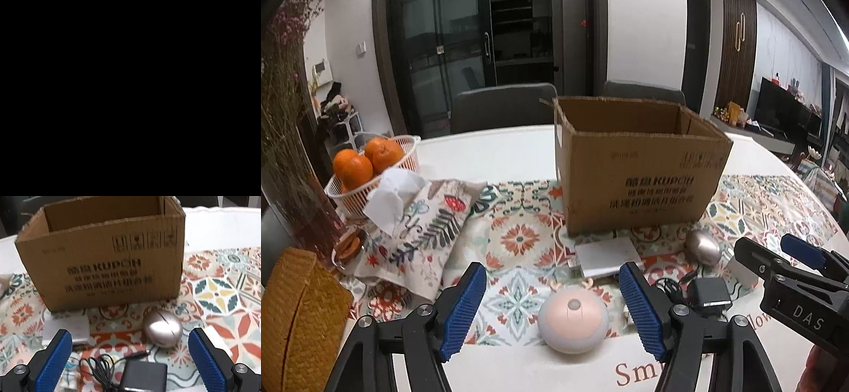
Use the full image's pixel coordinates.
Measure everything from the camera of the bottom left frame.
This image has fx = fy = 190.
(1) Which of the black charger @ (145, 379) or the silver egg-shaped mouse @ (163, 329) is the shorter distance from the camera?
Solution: Looks like the black charger.
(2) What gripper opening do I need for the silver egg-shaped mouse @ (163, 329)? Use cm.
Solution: Somewhere near 5 cm.
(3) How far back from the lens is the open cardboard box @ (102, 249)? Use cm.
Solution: Roughly 23 cm from the viewpoint.
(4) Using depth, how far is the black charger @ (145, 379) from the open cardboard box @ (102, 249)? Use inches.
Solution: It's about 6 in.
